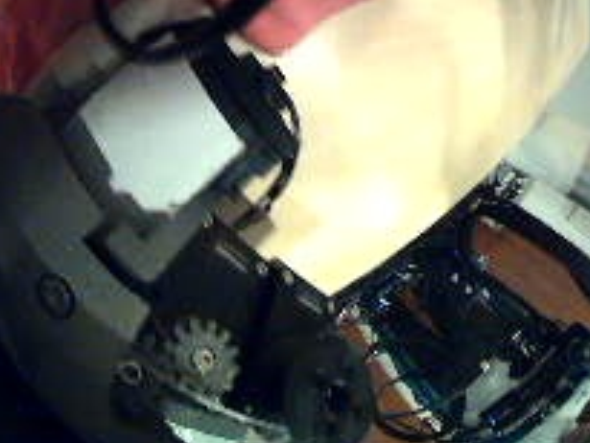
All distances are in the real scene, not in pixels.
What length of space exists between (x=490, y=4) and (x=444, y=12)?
4.7cm

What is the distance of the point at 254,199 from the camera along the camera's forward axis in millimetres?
98

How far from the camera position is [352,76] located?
68mm

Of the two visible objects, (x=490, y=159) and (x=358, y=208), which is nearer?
(x=358, y=208)

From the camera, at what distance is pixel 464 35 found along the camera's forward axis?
5.9 centimetres

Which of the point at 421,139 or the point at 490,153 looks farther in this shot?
the point at 490,153

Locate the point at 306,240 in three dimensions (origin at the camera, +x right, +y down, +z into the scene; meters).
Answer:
(0.006, 0.011, 0.129)

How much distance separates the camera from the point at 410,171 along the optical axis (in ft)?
0.378

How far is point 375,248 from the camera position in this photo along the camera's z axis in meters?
0.163

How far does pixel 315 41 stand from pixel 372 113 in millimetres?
41

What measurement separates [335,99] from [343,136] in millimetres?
18

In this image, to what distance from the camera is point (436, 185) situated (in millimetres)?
135

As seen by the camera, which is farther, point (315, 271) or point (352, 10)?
point (315, 271)

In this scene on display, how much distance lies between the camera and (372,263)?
17.9 cm

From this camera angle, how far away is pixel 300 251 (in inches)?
5.33

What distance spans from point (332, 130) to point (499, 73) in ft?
0.434

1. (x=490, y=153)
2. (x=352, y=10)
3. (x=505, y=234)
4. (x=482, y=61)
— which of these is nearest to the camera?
(x=352, y=10)

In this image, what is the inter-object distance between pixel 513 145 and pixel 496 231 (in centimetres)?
141.8

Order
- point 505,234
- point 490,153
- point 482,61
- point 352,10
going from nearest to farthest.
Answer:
point 352,10, point 482,61, point 490,153, point 505,234

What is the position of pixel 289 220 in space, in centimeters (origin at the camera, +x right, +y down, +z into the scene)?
(-0.3, -0.1, 11.4)

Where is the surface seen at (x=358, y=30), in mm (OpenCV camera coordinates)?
(21, -67, 55)

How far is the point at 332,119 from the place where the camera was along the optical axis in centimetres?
8.0

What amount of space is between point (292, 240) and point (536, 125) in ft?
1.033
